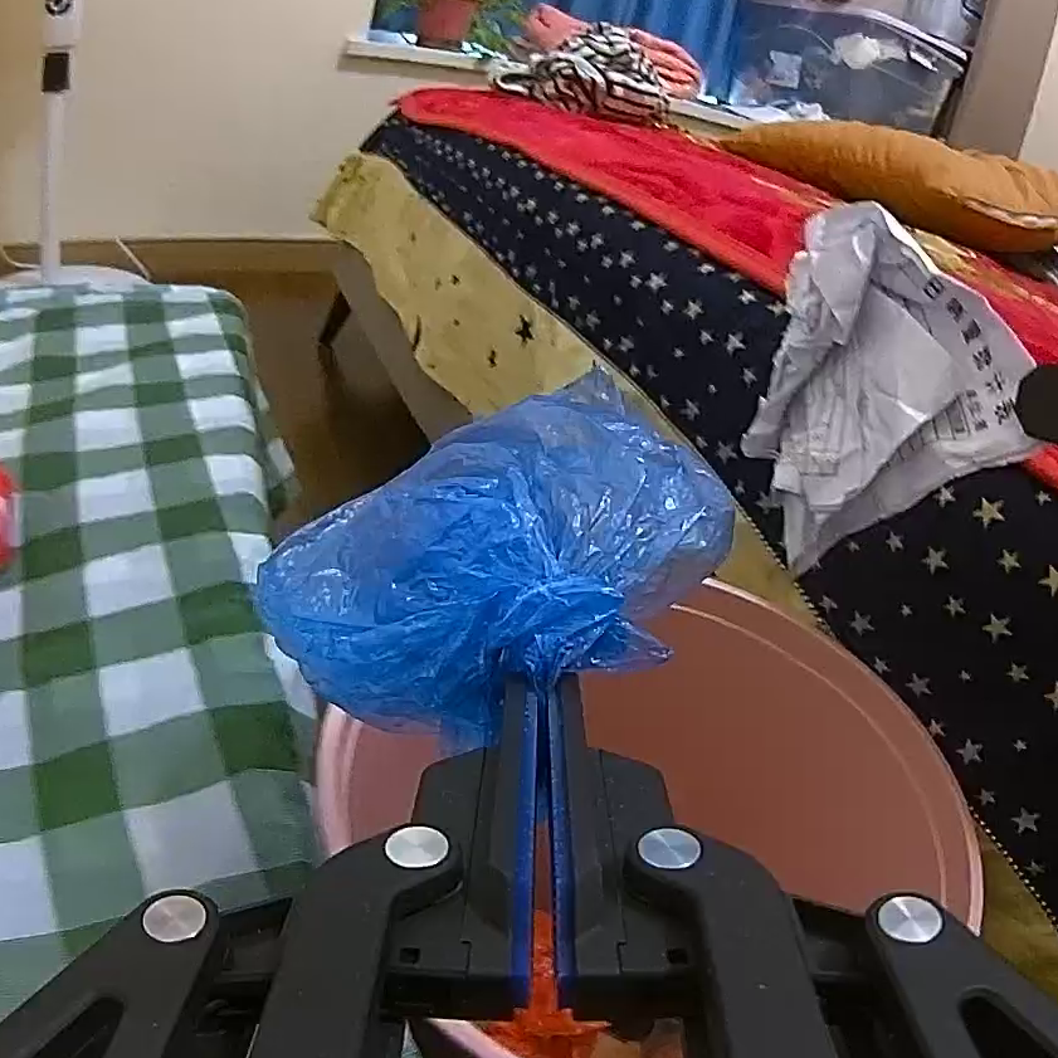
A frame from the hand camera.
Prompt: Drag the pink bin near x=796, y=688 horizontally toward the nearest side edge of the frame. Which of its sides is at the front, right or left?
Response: Right

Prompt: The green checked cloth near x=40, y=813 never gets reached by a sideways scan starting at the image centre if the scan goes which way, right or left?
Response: Right

